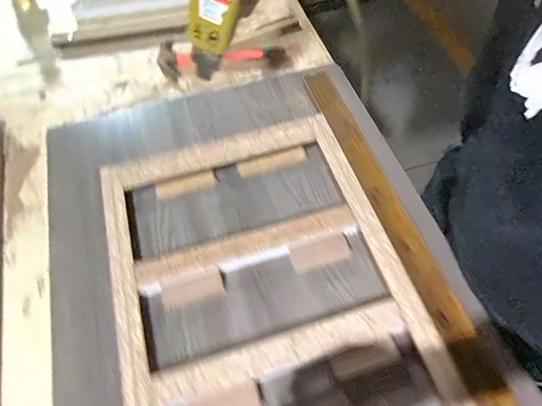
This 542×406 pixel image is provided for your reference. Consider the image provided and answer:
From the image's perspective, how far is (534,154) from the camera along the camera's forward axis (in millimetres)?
295

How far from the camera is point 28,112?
70.6 cm

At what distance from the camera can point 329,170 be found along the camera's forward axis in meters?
0.609

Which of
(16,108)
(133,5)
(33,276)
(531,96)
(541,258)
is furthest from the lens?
(133,5)

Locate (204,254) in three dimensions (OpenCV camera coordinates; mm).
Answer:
(-90, 69, 527)

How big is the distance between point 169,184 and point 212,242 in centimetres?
12.8

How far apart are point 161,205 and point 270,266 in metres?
0.193

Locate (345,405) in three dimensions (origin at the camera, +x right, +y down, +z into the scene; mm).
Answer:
(85, 230, 442)

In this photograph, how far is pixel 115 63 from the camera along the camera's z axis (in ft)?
2.621

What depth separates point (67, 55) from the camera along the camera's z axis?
790 mm

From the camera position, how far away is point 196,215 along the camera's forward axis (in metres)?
0.590

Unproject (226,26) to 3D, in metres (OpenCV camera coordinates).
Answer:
(-0.038, -0.153, 0.338)

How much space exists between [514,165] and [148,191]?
49.6 cm

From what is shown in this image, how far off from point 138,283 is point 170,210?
13.0 centimetres

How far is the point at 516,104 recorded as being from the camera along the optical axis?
11.67 inches

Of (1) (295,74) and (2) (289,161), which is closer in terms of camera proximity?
(2) (289,161)

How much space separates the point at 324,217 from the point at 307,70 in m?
0.330

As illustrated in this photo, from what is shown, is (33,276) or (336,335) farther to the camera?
(33,276)

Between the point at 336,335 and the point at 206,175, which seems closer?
the point at 336,335

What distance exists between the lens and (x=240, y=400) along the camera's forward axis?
0.446m

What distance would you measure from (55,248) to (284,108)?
43.9 centimetres

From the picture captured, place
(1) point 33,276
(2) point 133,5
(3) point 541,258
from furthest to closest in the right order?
(2) point 133,5 > (1) point 33,276 > (3) point 541,258

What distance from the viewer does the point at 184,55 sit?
0.790 meters
